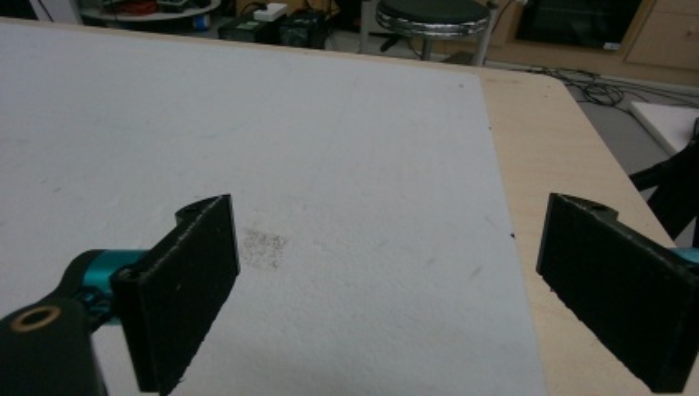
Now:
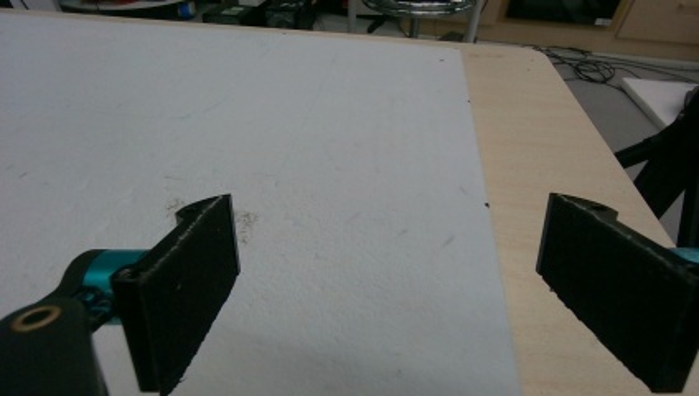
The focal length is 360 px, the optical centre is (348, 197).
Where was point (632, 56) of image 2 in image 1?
[640, 81]
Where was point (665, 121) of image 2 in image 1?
[675, 147]
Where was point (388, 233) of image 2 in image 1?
[416, 261]
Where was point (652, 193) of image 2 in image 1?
[664, 218]
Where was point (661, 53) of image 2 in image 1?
[670, 78]
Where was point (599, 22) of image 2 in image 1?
[607, 46]
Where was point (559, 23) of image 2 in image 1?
[568, 46]
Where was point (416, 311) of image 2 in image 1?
[447, 343]
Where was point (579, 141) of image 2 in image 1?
[599, 171]
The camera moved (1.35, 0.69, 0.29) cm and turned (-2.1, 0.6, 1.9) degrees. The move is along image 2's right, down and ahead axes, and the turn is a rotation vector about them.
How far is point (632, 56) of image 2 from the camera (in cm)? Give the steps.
In image 1: (640, 81)
Lens distortion: small
Without the rotation = (640, 81) rotated by (2.1, -0.6, -1.9) degrees = (633, 58)
Parallax in y = 58 − 56 = 2 px, too small to triangulate
Depth ≈ 209.4 cm
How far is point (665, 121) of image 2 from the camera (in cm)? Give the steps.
In image 1: (675, 147)
Lens distortion: small
Without the rotation = (675, 147) rotated by (2.1, -0.6, -1.9) degrees = (668, 123)
Parallax in x = 668 − 665 = 3 px, too small to triangulate
Depth ≈ 146.9 cm
